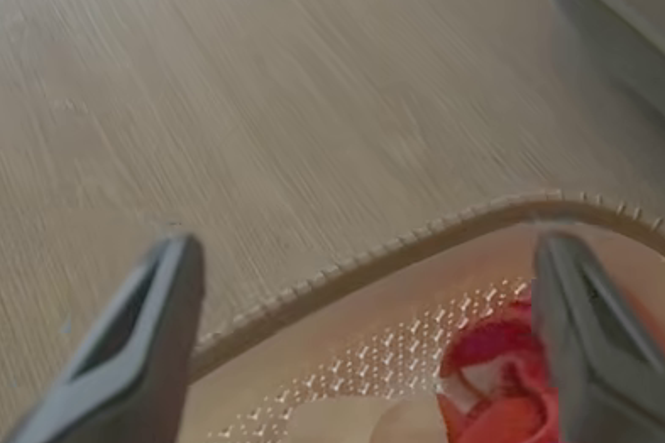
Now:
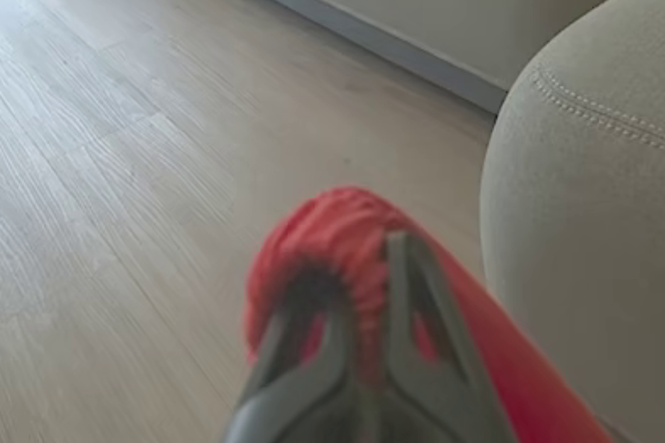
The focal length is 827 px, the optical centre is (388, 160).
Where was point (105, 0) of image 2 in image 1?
out of view
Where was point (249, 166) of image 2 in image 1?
out of view
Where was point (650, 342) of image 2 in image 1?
out of view
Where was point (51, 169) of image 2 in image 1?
out of view
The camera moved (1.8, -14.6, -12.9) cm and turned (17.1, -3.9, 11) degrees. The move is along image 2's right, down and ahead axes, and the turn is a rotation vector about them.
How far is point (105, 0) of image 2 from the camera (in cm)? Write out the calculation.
In image 1: out of view, so can't triangulate
Depth by eye ≈ 173.9 cm
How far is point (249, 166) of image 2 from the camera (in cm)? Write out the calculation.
In image 1: out of view, so can't triangulate
Depth by eye ≈ 113.2 cm
